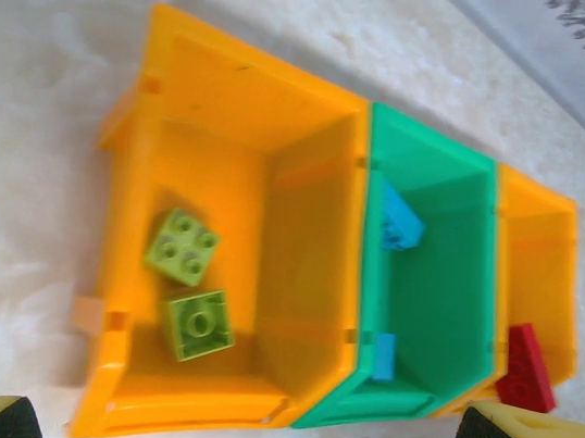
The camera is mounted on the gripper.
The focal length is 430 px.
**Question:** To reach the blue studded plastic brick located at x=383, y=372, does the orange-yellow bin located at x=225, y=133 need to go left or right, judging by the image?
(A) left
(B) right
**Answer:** (B) right

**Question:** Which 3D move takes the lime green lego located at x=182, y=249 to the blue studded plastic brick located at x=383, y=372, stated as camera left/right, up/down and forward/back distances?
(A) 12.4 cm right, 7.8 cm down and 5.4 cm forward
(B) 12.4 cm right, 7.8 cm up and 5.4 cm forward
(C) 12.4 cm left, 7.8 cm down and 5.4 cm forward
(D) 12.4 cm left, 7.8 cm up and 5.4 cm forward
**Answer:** (A) 12.4 cm right, 7.8 cm down and 5.4 cm forward

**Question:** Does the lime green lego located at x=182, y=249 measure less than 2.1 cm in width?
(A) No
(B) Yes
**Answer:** (A) No

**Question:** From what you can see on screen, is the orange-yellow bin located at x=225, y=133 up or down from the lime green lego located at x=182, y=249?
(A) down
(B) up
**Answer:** (B) up

